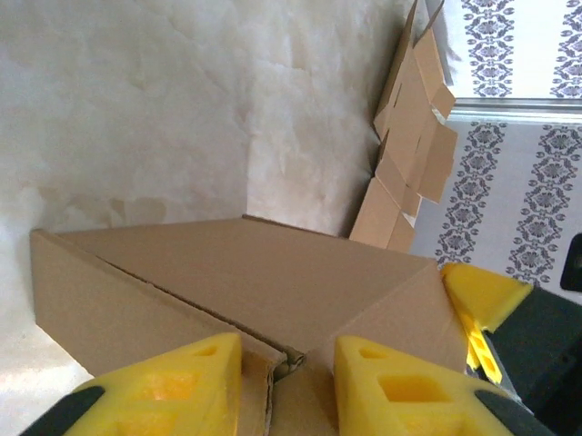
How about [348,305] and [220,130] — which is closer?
[348,305]

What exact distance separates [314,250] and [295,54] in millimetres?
193

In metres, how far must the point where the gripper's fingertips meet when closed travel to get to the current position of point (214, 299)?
0.04

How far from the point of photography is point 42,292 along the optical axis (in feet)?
0.56

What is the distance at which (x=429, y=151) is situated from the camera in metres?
0.67

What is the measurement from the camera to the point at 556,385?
0.590 feet

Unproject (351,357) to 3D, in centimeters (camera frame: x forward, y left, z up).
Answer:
(7.7, -1.4, -2.9)

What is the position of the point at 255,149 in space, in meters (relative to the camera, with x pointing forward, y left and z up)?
(0.290, 0.024, 0.058)

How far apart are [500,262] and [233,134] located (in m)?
0.64

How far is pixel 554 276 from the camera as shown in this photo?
63.9 centimetres

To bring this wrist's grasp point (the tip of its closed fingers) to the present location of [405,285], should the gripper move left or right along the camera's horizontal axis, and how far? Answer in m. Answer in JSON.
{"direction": "right", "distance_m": 0.050}

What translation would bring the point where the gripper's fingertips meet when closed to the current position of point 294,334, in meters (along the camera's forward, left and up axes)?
(0.004, -0.002, 0.003)

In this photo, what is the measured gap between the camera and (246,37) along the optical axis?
25.8 centimetres

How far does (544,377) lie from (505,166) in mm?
668

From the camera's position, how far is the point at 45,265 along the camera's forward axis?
0.17 meters

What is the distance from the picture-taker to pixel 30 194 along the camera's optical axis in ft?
0.55

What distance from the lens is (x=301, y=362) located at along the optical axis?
0.292 ft

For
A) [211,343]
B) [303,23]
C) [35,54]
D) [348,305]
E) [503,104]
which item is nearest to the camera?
[211,343]

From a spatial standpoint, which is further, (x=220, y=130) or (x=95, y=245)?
(x=220, y=130)

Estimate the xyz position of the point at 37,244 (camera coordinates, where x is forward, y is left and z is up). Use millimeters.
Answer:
(168, 118, -11)

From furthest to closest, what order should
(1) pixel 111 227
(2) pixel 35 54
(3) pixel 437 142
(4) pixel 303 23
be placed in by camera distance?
(3) pixel 437 142 > (4) pixel 303 23 > (1) pixel 111 227 > (2) pixel 35 54

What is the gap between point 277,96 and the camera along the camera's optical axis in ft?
0.98

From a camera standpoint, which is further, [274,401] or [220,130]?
[220,130]

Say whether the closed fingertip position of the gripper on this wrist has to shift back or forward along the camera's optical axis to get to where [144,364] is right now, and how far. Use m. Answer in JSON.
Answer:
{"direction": "back", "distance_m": 0.021}

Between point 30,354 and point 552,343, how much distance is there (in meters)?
0.27

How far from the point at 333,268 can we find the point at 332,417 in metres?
0.08

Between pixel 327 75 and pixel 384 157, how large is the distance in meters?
0.18
